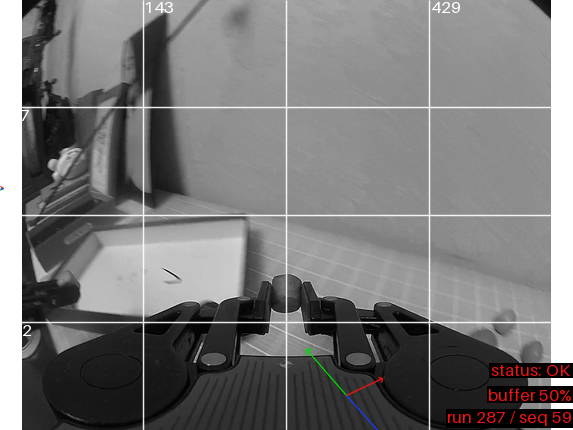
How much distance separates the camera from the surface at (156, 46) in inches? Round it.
About 16 inches

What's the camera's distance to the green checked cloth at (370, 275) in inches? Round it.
About 13 inches

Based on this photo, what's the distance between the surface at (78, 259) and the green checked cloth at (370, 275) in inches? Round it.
About 20 inches

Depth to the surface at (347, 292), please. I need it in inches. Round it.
About 12 inches

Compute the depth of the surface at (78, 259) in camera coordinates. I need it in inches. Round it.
About 13 inches

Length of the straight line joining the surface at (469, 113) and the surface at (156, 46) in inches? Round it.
About 25 inches

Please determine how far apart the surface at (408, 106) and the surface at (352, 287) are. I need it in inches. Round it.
About 10 inches

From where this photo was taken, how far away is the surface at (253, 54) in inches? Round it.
About 14 inches

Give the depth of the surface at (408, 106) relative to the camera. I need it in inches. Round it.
About 11 inches

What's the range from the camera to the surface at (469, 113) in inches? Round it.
About 9 inches

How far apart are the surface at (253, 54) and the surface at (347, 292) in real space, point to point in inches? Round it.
About 16 inches

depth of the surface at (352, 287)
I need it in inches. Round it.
About 12 inches

